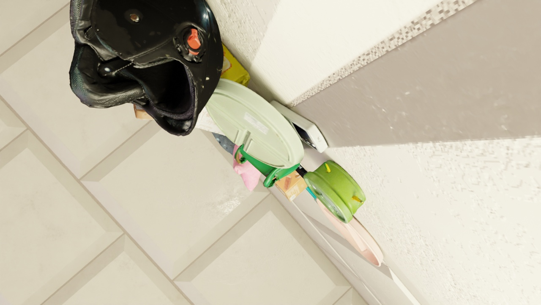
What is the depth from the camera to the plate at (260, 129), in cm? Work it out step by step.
Opposite edges: (212, 94), (301, 160)
Real span across the view ~ 21.0 cm
Span in pixels = sqrt((301 - 212)**2 + (160 - 94)**2) = 111 px
Focal length ~ 390 px
Distance = focal length * real span / span in pixels = 390 * 21.0 / 111 = 73.8 cm
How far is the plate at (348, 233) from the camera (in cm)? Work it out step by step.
Opposite edges: (317, 198), (382, 262)
Real span across the view ~ 23.4 cm
Span in pixels = sqrt((382 - 317)**2 + (262 - 198)**2) = 91 px
Distance = focal length * real span / span in pixels = 390 * 23.4 / 91 = 100.3 cm
